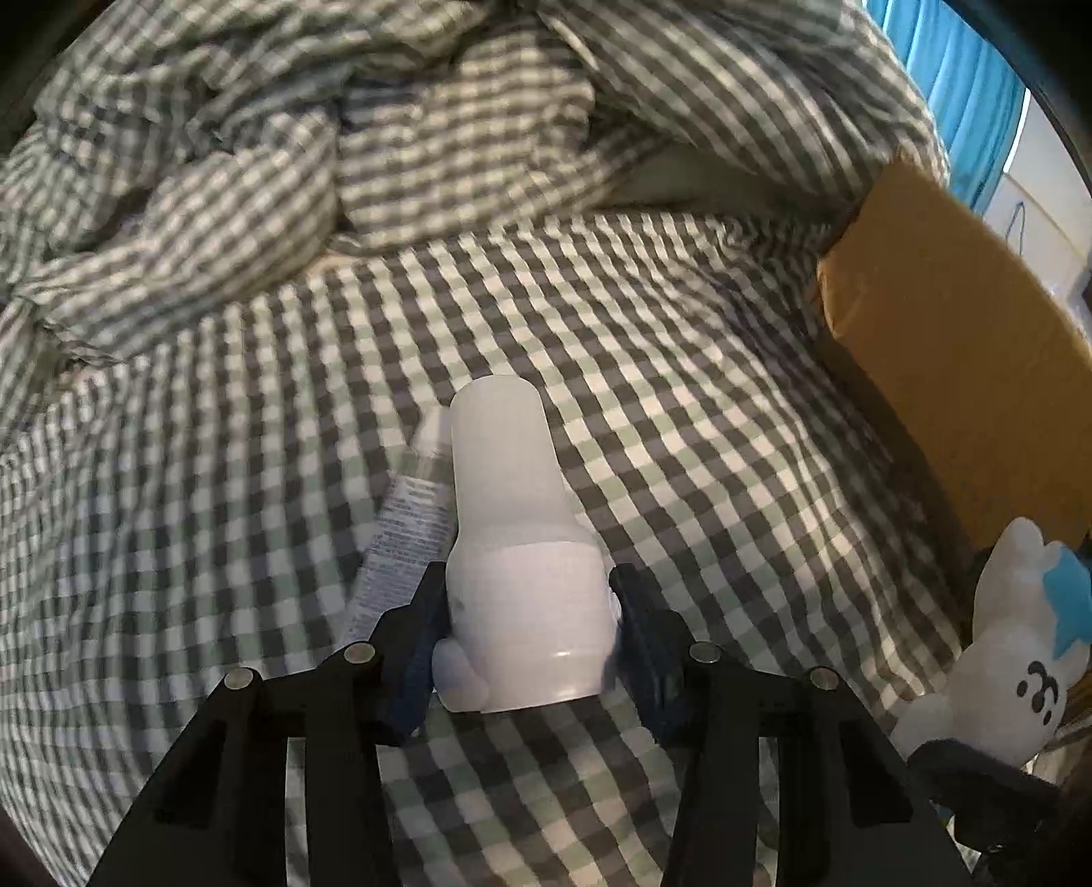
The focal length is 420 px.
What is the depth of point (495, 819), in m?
0.095
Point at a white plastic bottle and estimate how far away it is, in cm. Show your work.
Location: (512, 519)
Edges: (455, 541), (604, 550)
Apparent size = sqrt((604 - 455)^2 + (550 - 541)^2) = 149 px
Physical size ≈ 3.7 cm
Depth = focal length * physical size / apparent size = 420 * 3.7 / 149 = 10.4 cm
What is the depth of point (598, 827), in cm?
9.5
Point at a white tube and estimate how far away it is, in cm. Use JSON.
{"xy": [410, 526], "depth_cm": 13.8}
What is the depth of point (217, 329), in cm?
18.7
